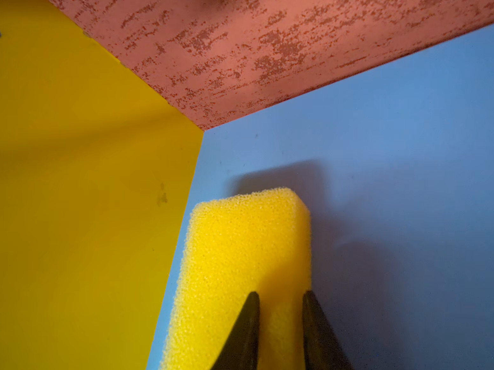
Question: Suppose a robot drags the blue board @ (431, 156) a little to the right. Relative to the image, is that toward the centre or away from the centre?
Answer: away from the centre

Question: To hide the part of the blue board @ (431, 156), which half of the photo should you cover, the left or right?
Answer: right

